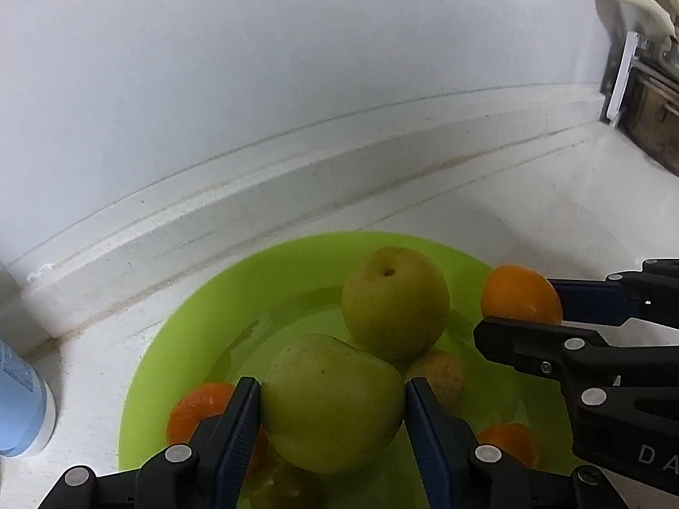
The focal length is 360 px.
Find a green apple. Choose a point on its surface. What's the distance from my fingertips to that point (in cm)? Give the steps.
Where the fingertips would meet: at (331, 387), depth ≈ 13.1 cm
Green apple: at (331, 399), depth ≈ 9.7 cm
Forward = object depth - fingertip depth = 9.7 - 13.1 = -3.4 cm
Right of the fingertips ≈ 0.0 cm
Down from the fingertips ≈ -0.5 cm
Distance = sqrt(forward^2 + right^2 + down^2) = sqrt((-3.4)^2 + 0.0^2 + (-0.5)^2) = 3.4 cm
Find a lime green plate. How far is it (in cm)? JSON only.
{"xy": [230, 328], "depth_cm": 18.0}
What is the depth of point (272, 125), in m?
0.204
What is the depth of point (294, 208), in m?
0.239
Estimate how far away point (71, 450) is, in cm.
14.8
